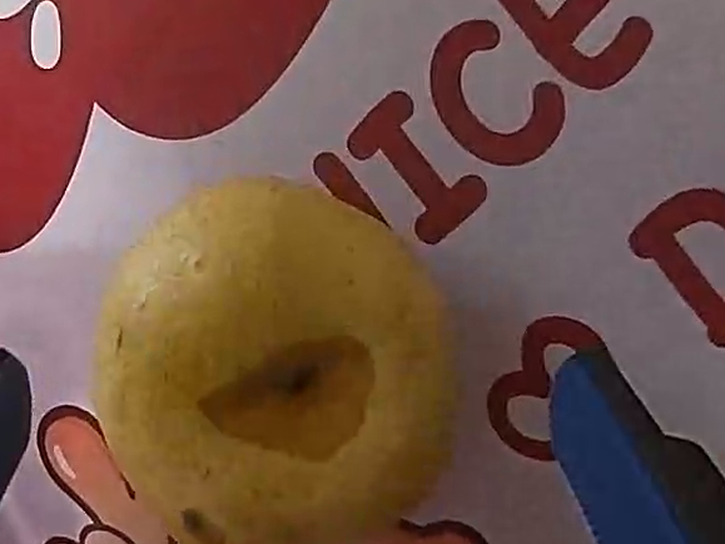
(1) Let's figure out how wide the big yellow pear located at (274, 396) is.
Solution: About 6.2 centimeters, judging by the image.
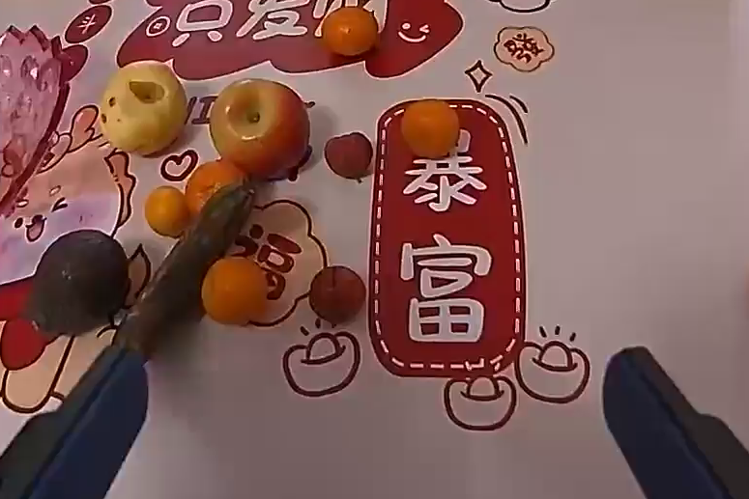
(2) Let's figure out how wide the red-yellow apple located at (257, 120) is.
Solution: About 6.6 centimeters, judging by the image.
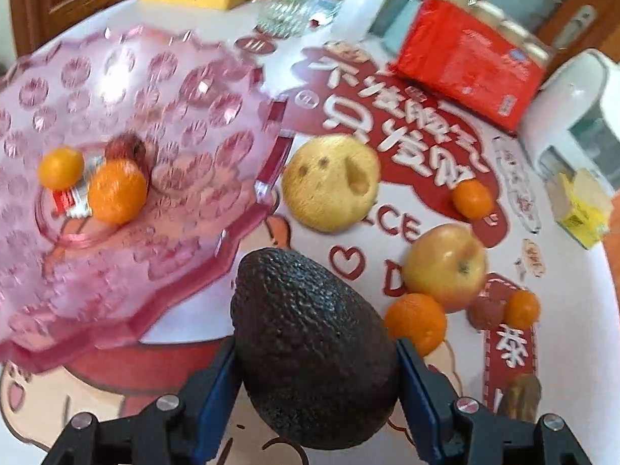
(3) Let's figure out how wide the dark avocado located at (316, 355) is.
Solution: About 5.0 centimeters, judging by the image.
